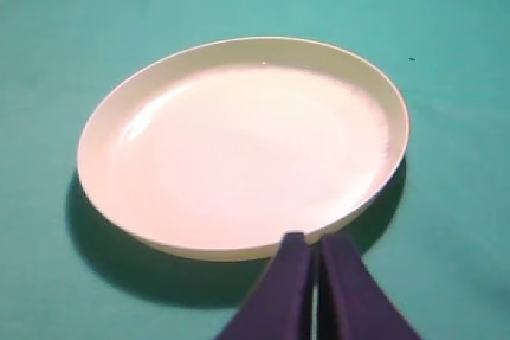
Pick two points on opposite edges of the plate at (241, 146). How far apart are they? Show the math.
Real size ≈ 18.2 cm
Edges: (77, 171), (410, 127)
Apparent size = √((410 − 77)² + (171 − 127)²) = 336 px
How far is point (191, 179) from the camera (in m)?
0.330
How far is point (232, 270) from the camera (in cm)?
28.1
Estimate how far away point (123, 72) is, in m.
0.421
